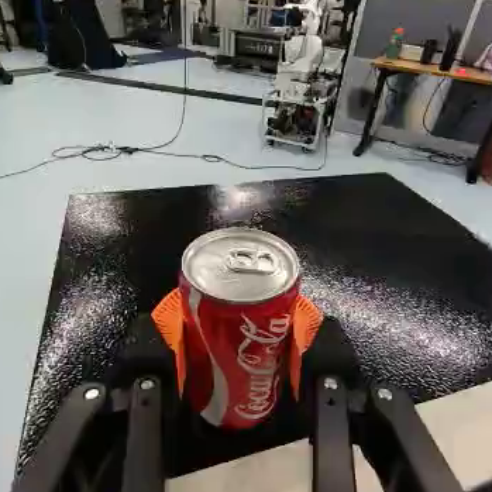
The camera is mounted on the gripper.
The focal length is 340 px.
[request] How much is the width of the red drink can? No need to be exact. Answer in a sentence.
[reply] The span of the red drink can from edge to edge is 2 inches.
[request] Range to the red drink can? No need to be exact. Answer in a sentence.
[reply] The red drink can has a depth from the camera of 6 inches.
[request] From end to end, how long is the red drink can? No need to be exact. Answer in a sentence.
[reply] The real-world length of the red drink can comes to approximately 5 inches.
